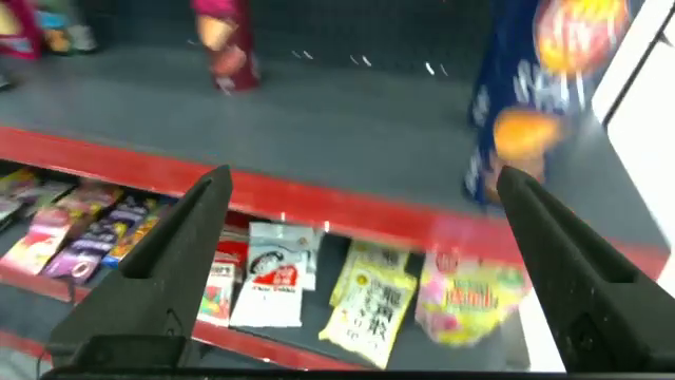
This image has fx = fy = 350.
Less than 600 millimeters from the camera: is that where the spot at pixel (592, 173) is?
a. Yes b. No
a
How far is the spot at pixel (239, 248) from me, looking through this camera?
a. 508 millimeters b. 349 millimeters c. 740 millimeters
c
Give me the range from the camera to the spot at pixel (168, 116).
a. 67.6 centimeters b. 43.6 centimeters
b
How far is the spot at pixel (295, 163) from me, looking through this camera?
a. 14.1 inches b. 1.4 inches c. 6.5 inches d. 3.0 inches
a
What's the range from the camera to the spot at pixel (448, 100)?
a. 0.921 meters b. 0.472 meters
b
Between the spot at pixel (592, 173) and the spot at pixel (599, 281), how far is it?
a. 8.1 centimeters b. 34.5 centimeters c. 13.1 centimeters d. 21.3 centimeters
b
